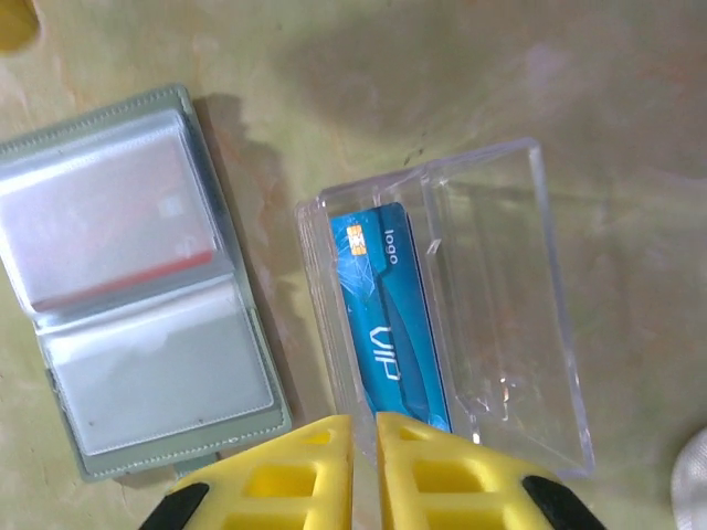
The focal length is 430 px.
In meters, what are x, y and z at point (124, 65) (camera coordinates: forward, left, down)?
(0.187, 0.102, -0.088)

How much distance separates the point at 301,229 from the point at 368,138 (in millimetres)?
49

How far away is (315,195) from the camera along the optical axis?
7.39 inches

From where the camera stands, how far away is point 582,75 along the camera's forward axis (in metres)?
0.177

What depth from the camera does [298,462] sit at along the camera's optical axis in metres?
0.070

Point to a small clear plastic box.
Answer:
[497,309]

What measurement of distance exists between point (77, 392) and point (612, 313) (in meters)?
0.241

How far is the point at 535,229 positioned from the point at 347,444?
0.141m

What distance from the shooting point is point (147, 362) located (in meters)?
0.190

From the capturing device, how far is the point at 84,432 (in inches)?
7.70

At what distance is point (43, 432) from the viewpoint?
0.672 ft

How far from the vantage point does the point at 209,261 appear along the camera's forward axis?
18.2cm

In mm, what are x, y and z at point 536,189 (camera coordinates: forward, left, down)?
(183, -77, -33)

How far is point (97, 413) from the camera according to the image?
0.637 feet

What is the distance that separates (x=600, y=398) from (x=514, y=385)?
1.51 inches

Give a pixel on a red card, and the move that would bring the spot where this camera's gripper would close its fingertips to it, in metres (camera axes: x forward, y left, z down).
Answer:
(166, 265), offset (0.090, 0.083, -0.037)
